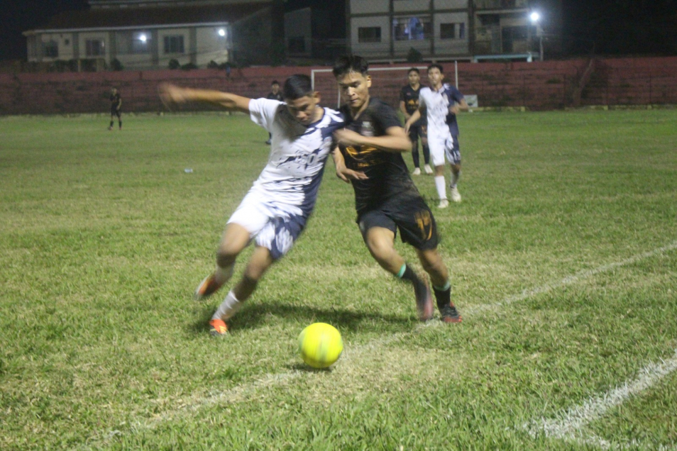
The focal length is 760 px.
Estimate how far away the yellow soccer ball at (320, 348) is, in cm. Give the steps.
Edge pixels: (320, 322), (320, 368)
Real span ~ 25.8 cm
Span in the image = 368 - 322 = 46 px
Distance from the camera = focal length * real span / span in the image = 760 * 25.8 / 46 = 426.3 cm
